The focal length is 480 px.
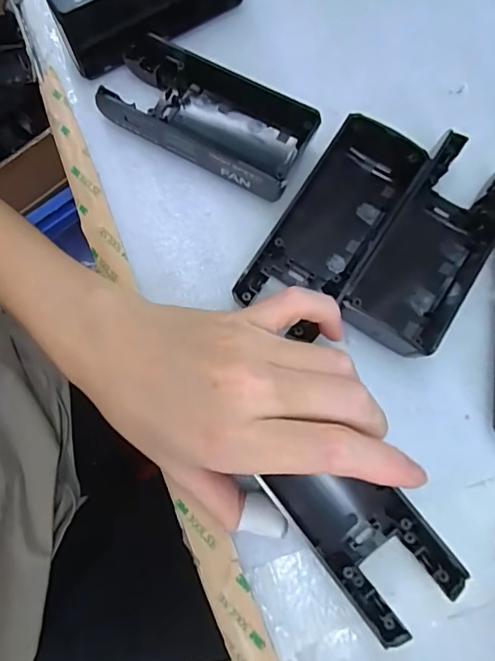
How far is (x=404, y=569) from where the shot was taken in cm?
23.0

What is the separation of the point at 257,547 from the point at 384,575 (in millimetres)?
55

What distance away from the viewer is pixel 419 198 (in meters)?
0.250

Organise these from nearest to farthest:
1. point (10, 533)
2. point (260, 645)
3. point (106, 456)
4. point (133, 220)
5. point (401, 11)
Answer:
point (260, 645) → point (133, 220) → point (401, 11) → point (10, 533) → point (106, 456)

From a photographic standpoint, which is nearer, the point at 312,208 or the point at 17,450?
the point at 312,208

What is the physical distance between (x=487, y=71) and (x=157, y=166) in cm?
19.0

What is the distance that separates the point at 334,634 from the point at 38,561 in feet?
0.827

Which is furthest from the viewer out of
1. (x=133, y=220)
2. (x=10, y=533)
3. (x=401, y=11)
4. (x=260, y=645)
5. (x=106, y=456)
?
(x=106, y=456)

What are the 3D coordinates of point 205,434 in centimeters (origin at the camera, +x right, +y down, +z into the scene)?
(-1.7, 3.6, 17.9)

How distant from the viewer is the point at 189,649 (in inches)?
16.64

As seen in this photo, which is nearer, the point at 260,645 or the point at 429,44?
the point at 260,645

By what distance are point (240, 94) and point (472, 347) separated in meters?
0.170

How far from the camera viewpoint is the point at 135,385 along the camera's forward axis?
7.52 inches

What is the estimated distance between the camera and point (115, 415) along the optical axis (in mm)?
201

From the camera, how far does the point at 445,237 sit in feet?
0.824

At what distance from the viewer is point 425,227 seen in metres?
0.250

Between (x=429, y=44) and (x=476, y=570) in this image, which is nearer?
(x=476, y=570)

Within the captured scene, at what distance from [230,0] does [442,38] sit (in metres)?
0.121

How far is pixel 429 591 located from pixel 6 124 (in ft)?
1.961

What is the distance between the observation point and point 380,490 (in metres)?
0.229

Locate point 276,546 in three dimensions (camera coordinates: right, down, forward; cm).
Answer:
(1.0, 9.3, 22.6)

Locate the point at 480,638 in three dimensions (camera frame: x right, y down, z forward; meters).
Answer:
(0.094, 0.125, 0.227)

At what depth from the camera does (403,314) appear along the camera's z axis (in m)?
0.245
